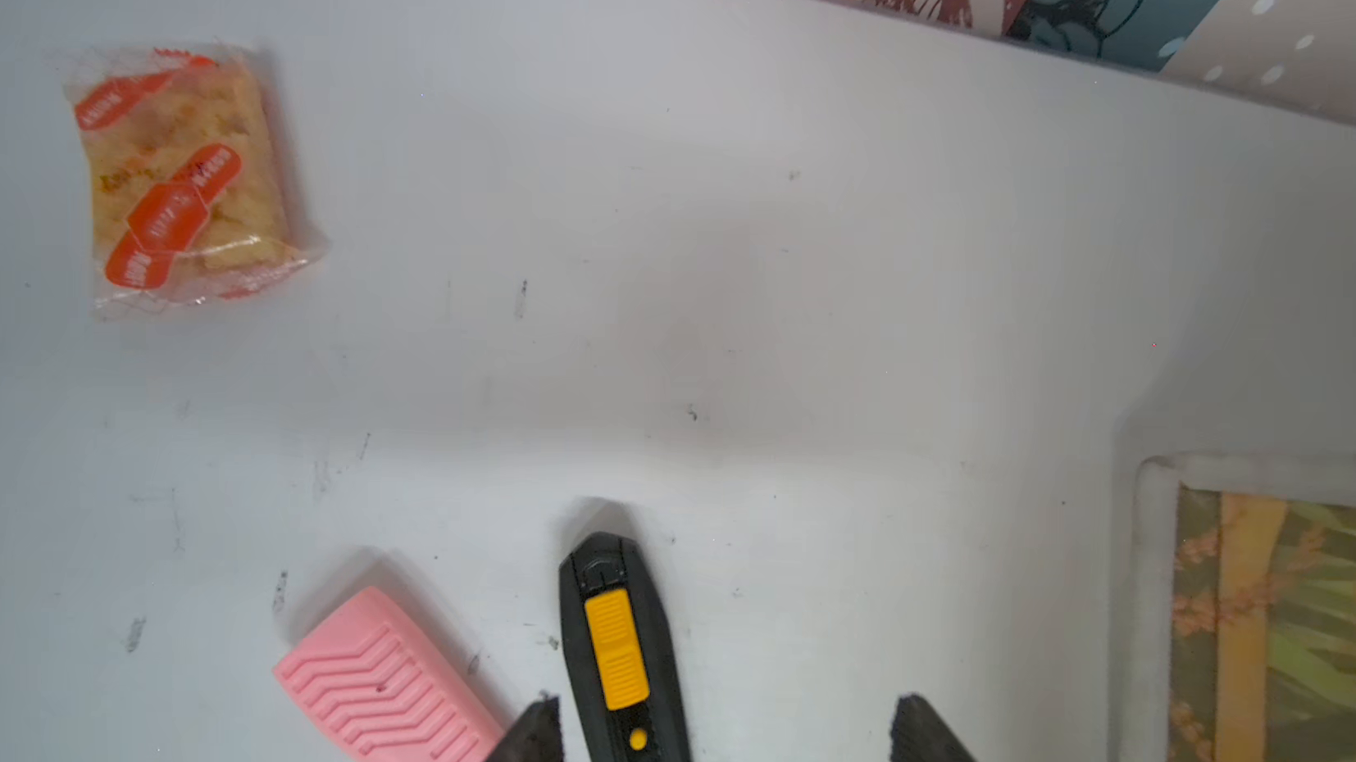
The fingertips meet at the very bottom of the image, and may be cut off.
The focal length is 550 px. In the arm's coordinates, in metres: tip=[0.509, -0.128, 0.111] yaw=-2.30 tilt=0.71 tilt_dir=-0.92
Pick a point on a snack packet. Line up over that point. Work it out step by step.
Snack packet: at (184, 178)
Spot straight below the gripper: (677, 642)
Error right in the picture: about -0.158 m
Error up in the picture: about 0.135 m
Picture right, in the arm's axes = (cos(yaw), sin(yaw)) = (cos(-2.30), sin(-2.30)) = (-0.666, -0.746)
Picture up, in the arm's axes = (-sin(yaw), cos(yaw)) = (0.746, -0.666)
Move = error right * picture right + error up * picture up = -0.158 * (-0.666, -0.746) + 0.135 * (0.746, -0.666) = (0.206, 0.028) m
Target = tip + move = (0.509, -0.128) + (0.206, 0.028) = (0.715, -0.100) m
Length of the move = sqrt(0.206^2 + 0.028^2) = 0.208 m
Already lined up (within 0.02 m)? 0.208 >= 0.02, so no
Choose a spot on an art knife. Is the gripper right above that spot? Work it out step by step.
Art knife: at (631, 714)
Spot straight below the gripper: (677, 642)
Error right in the picture: about -0.014 m
Error up in the picture: about -0.019 m
Picture right, in the arm's axes = (cos(yaw), sin(yaw)) = (cos(-2.30), sin(-2.30)) = (-0.666, -0.746)
Picture up, in the arm's axes = (-sin(yaw), cos(yaw)) = (0.746, -0.666)
Move = error right * picture right + error up * picture up = -0.014 * (-0.666, -0.746) + (-0.019) * (0.746, -0.666) = (-0.005, 0.023) m
Target = tip + move = (0.509, -0.128) + (-0.005, 0.023) = (0.504, -0.105) m
Length of the move = sqrt((-0.005)^2 + 0.023^2) = 0.024 m
Lined up (within 0.02 m)? 0.024 >= 0.02, so no
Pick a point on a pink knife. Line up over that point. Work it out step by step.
Pink knife: at (389, 697)
Spot straight below the gripper: (677, 642)
Error right in the picture: about -0.084 m
Error up in the picture: about -0.012 m
Picture right, in the arm's axes = (cos(yaw), sin(yaw)) = (cos(-2.30), sin(-2.30)) = (-0.666, -0.746)
Picture up, in the arm's axes = (-sin(yaw), cos(yaw)) = (0.746, -0.666)
Move = error right * picture right + error up * picture up = -0.084 * (-0.666, -0.746) + (-0.012) * (0.746, -0.666) = (0.047, 0.071) m
Target = tip + move = (0.509, -0.128) + (0.047, 0.071) = (0.556, -0.057) m
Length of the move = sqrt(0.047^2 + 0.071^2) = 0.085 m
Already lined up (within 0.02 m)? 0.085 >= 0.02, so no
